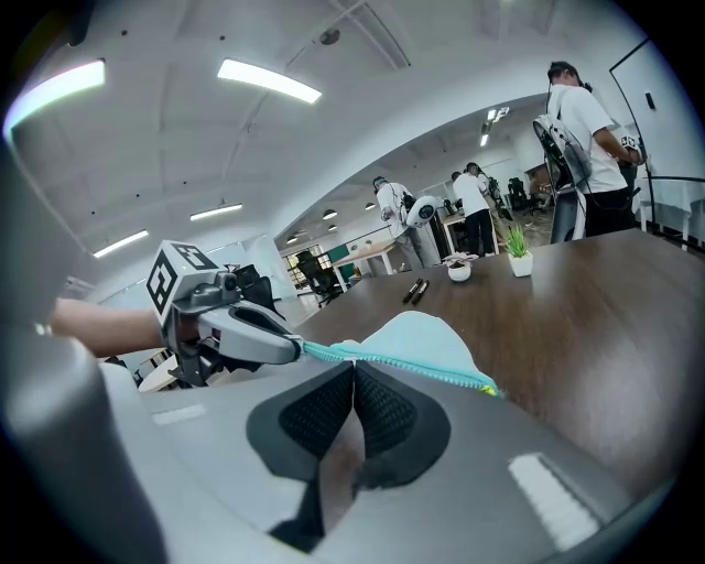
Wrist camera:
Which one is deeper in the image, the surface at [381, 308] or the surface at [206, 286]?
the surface at [381, 308]
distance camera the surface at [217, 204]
3203 mm
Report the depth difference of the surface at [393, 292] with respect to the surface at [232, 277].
385 mm
